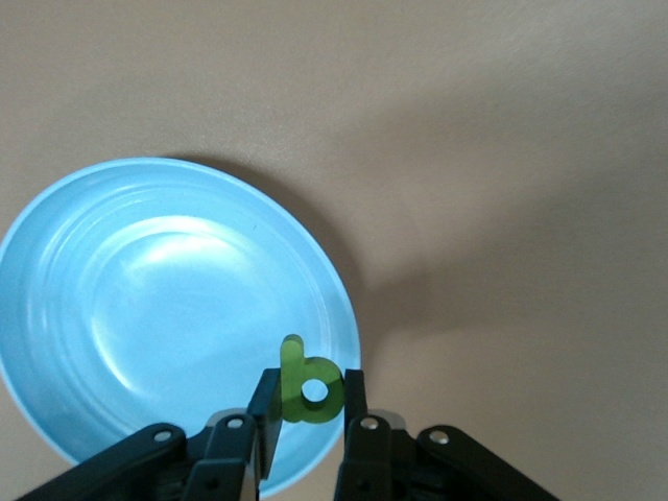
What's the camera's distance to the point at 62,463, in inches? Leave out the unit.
10.7
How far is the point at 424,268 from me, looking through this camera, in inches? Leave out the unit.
8.5
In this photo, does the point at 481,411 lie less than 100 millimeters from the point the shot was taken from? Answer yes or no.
no
